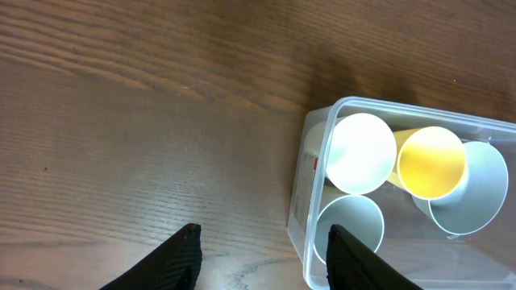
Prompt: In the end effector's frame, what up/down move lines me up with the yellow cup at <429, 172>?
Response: In the end effector's frame, the vertical correction needed to align with the yellow cup at <429, 172> is 8 cm down.

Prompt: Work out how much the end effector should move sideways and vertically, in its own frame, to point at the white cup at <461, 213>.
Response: To line the gripper up with the white cup at <461, 213> in its own frame, it should move 27 cm right and 17 cm down.

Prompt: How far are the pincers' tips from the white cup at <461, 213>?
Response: The separation between the fingertips and the white cup at <461, 213> measures 38 cm.

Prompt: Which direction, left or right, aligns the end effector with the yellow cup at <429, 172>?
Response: To center on the yellow cup at <429, 172>, the arm must translate right.

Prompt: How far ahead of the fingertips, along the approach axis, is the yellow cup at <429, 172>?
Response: The fingertips would draw level with the yellow cup at <429, 172> after a forward move of 17 cm.

